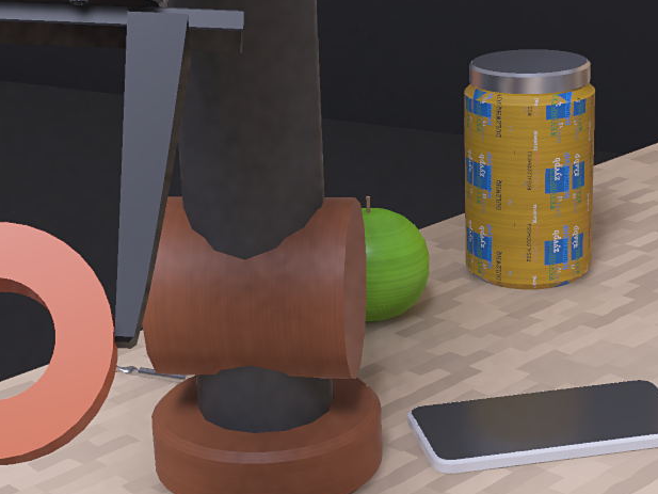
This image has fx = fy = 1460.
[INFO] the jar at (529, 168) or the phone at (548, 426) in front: the phone
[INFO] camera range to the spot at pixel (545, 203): 96.5 cm
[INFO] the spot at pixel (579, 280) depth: 100.5 cm
